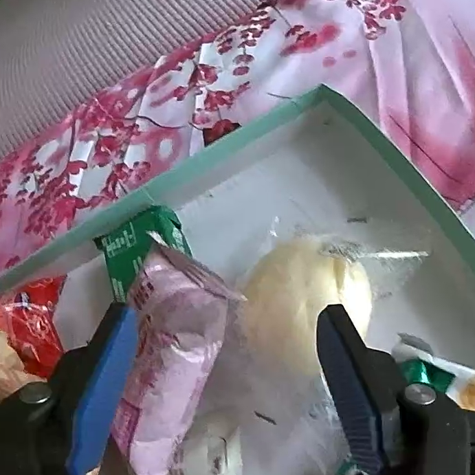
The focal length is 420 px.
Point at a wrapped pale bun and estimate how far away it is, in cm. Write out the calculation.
Position in the image: (305, 301)
Endpoints: (254, 350), (349, 259)
Apparent span = √((349 − 254)² + (350 − 259)²) = 132 px
Physical span ≈ 5.1 cm
Distance = focal length × physical span ÷ apparent span = 420 × 5.1 ÷ 132 = 16.2 cm
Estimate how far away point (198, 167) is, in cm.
24.4
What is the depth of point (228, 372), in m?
0.179
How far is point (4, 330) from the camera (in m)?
0.205
